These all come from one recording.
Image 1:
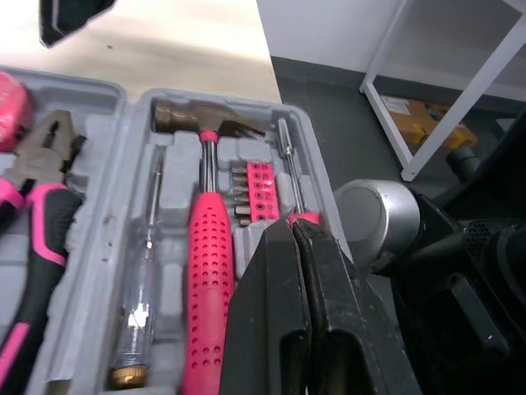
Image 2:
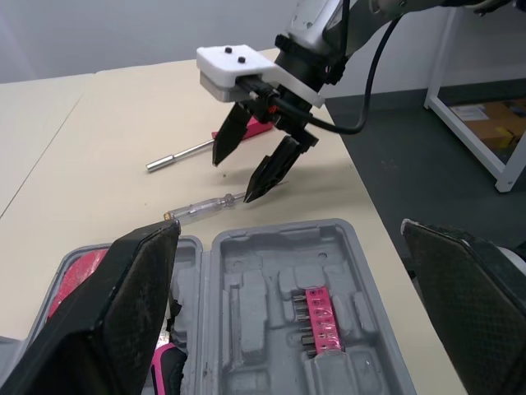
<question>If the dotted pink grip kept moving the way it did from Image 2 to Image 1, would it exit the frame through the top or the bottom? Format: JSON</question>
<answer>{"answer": "the top"}</answer>
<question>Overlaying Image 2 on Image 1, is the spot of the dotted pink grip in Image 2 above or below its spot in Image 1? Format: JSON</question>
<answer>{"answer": "below"}</answer>
